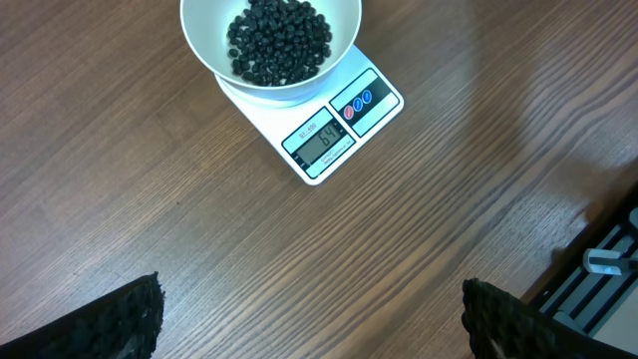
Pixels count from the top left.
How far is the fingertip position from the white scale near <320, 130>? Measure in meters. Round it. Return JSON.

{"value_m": 0.28}

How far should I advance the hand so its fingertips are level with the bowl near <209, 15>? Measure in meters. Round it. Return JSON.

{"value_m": 0.30}

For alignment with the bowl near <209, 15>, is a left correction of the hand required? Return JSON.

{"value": true}

